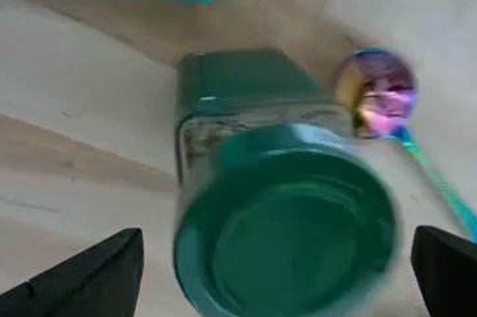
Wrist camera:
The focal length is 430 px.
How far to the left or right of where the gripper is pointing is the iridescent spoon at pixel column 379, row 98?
About 43 millimeters right.
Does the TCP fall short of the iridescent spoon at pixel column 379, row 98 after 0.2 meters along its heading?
No
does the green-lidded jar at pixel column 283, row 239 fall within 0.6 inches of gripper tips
No
